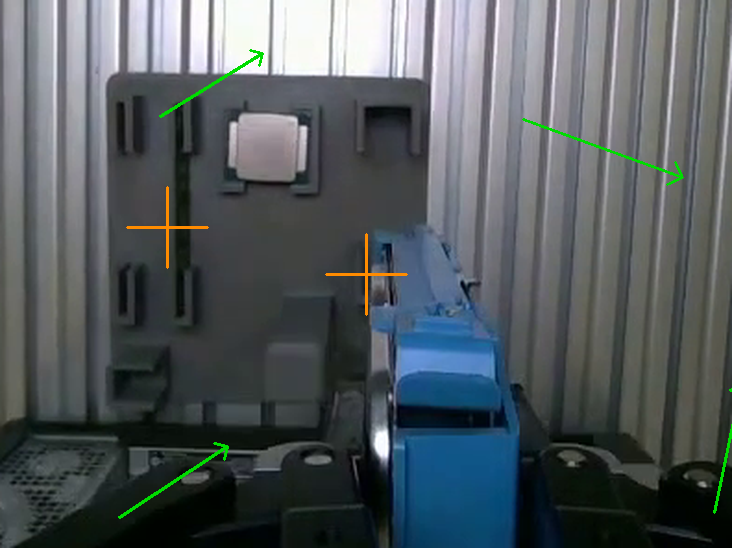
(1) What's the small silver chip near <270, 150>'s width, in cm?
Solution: 5.0 cm
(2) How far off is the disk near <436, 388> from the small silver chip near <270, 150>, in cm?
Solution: 34.4 cm
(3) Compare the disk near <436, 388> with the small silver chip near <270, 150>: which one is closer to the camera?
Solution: the disk
